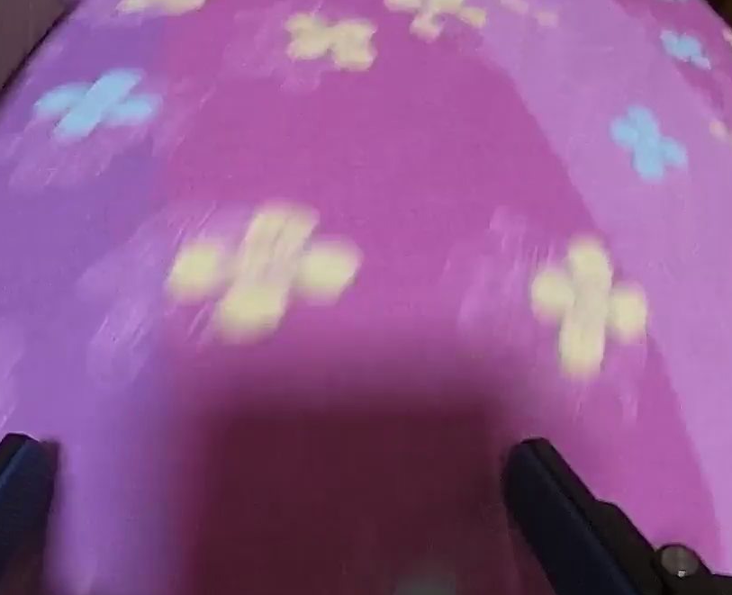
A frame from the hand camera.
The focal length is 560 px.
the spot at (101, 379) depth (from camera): 0.116 m.
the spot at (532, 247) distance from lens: 0.155 m.
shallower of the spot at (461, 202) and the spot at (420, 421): The spot at (420, 421).
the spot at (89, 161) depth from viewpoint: 0.150 m.
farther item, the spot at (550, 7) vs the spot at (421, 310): The spot at (550, 7).
